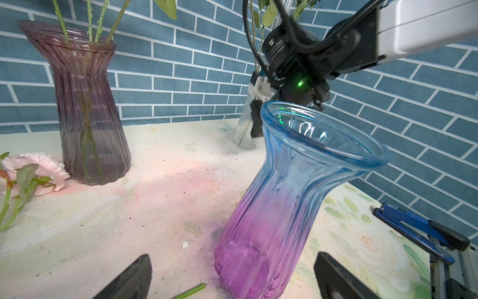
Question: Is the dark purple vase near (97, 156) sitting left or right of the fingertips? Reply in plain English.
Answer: Measured against the claw, the dark purple vase near (97, 156) lies left.

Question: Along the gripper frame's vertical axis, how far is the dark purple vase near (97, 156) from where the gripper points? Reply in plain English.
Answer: For the arm to point straight at the dark purple vase near (97, 156), its up/down shift in the end effector's frame is 3.7 centimetres down.

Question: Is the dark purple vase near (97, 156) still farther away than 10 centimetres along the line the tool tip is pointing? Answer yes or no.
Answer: Yes

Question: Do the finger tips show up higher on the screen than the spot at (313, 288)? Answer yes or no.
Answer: Yes.

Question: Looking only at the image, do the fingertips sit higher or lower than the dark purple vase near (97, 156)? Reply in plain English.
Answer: The fingertips are lower in the image.

